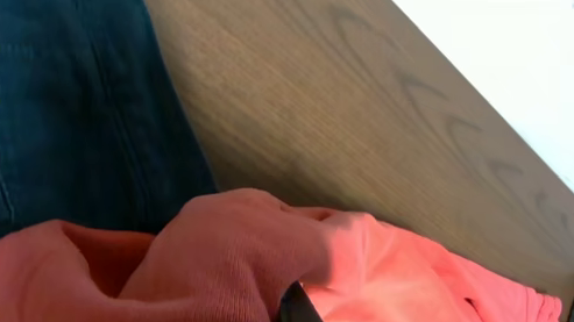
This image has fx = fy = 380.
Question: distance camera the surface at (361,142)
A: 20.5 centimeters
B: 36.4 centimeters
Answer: B: 36.4 centimeters

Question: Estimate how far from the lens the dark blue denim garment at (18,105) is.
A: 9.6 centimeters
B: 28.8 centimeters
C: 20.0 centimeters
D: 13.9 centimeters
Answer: D: 13.9 centimeters

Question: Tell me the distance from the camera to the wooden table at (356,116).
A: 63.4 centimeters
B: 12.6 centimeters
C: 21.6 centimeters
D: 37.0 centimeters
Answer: D: 37.0 centimeters

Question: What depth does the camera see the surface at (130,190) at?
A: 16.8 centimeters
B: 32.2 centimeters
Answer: A: 16.8 centimeters

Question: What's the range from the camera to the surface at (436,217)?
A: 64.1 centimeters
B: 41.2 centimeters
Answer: B: 41.2 centimeters

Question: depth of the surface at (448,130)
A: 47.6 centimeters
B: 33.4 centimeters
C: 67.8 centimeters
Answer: A: 47.6 centimeters

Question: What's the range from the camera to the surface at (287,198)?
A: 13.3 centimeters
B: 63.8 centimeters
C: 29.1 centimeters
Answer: C: 29.1 centimeters

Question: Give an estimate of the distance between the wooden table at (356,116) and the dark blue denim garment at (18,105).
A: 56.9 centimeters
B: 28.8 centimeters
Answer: B: 28.8 centimeters

